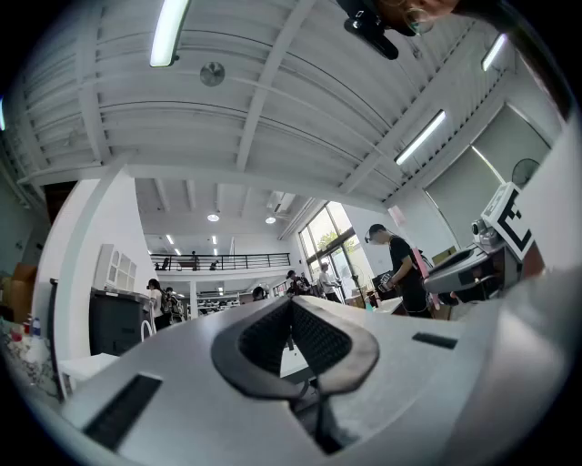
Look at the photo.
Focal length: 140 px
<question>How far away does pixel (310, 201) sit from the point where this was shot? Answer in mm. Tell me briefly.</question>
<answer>Looking through the camera, pixel (310, 201) is about 6168 millimetres away.</answer>
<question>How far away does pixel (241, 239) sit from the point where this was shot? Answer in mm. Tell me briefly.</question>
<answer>Looking through the camera, pixel (241, 239) is about 7451 millimetres away.</answer>
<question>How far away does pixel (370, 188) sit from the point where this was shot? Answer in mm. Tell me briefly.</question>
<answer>Looking through the camera, pixel (370, 188) is about 2849 millimetres away.</answer>
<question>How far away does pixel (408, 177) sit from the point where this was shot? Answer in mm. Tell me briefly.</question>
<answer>Looking through the camera, pixel (408, 177) is about 2784 millimetres away.</answer>
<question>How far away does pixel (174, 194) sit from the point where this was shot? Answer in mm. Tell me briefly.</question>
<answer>Looking through the camera, pixel (174, 194) is about 5084 millimetres away.</answer>
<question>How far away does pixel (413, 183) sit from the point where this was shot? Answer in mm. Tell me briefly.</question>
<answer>Looking through the camera, pixel (413, 183) is about 2775 millimetres away.</answer>
